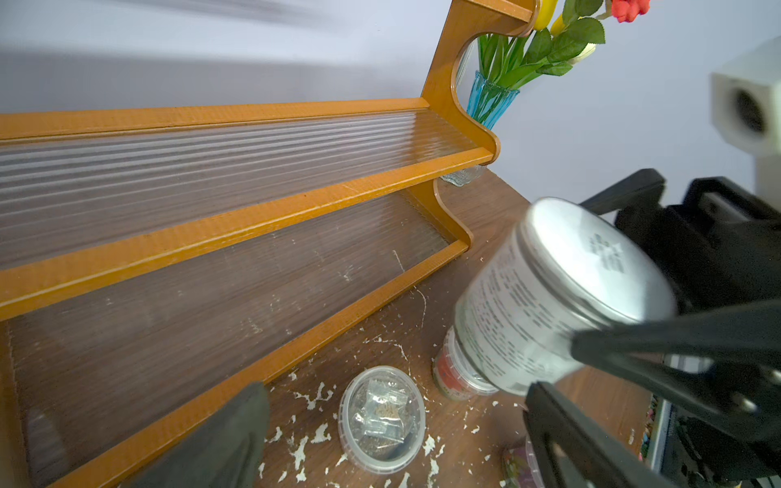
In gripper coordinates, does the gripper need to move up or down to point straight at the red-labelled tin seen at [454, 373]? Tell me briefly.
Shift down.
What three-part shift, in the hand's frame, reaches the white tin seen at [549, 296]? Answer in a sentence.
The fingertips will meet the white tin seen at [549, 296] after a gripper-frame move of 75 millimeters to the right, 5 millimeters up and 45 millimeters forward.
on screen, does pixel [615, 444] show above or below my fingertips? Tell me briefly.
Pixel [615, 444] appears below the fingertips in the frame.
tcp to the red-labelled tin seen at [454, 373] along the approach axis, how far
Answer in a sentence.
The gripper's remaining advance to be level with the red-labelled tin seen at [454, 373] is 120 millimeters.
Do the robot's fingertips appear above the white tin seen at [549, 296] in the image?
No.
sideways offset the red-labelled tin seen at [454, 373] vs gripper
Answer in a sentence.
Compared with the fingertips, the red-labelled tin seen at [454, 373] sits off to the side by 58 millimeters to the right.
